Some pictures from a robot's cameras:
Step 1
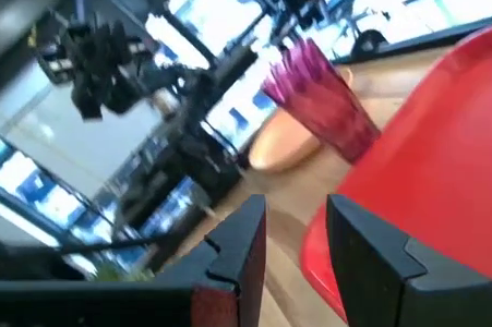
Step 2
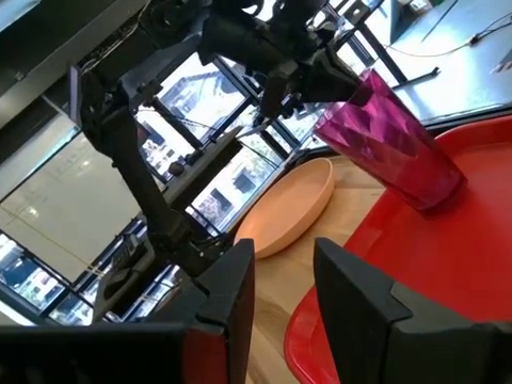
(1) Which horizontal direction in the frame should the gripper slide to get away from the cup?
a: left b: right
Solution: a: left
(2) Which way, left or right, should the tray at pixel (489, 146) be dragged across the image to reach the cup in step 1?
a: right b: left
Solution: b: left
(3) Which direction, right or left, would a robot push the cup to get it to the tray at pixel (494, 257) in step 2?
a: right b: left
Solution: a: right
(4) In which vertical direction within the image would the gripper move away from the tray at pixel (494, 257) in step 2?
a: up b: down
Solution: a: up
